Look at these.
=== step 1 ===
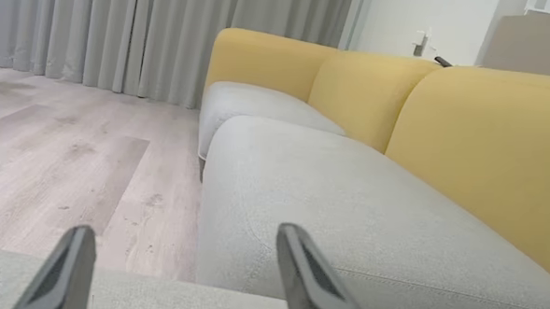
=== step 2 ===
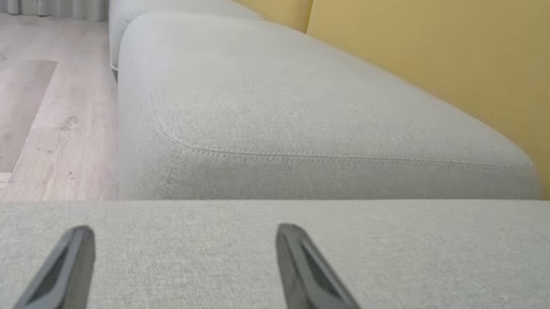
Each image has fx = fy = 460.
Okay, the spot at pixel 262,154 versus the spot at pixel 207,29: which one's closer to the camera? the spot at pixel 262,154
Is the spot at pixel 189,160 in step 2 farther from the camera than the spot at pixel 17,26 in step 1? no
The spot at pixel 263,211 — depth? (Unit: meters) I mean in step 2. 0.33 meters
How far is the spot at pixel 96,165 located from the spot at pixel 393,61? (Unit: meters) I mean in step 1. 1.26 meters
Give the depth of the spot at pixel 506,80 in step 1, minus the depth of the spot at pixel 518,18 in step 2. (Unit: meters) 0.45 meters
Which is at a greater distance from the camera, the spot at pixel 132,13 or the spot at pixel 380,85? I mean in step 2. the spot at pixel 132,13
